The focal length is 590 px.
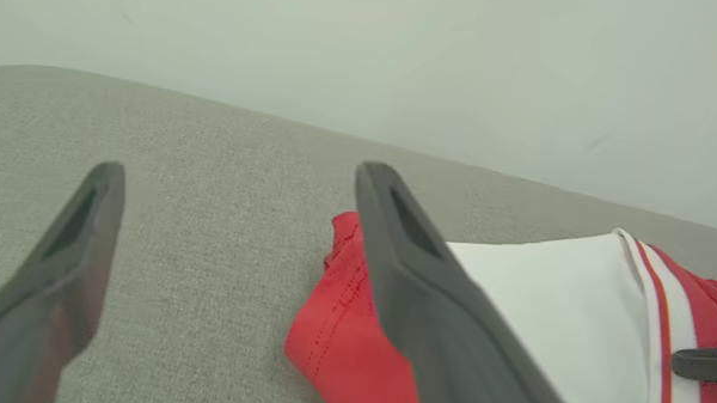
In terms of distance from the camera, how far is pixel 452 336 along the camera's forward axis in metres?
0.077

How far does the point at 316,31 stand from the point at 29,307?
58.4cm

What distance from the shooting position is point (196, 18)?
1.982ft

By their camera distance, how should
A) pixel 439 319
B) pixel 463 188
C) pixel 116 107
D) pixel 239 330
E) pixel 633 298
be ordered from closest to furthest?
pixel 439 319
pixel 239 330
pixel 633 298
pixel 116 107
pixel 463 188

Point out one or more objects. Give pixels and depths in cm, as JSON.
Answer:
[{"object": "garment", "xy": [570, 353], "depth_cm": 28.0}]

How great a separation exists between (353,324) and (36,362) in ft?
0.616

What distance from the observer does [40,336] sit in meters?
0.069

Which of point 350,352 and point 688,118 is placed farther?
point 688,118

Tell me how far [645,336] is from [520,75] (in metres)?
0.426

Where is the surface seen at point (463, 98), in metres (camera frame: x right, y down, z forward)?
(0.111, -0.114, 0.669)

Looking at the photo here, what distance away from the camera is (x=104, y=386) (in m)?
0.231

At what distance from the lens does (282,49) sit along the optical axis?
0.627 metres

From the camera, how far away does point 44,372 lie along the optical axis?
0.070 metres

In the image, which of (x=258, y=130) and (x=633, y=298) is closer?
(x=633, y=298)

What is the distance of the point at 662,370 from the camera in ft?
0.872

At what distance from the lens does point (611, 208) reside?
53.2cm

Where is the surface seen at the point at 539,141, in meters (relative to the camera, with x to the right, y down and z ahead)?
(0.196, -0.069, 0.702)

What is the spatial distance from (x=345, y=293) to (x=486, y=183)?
25.8cm
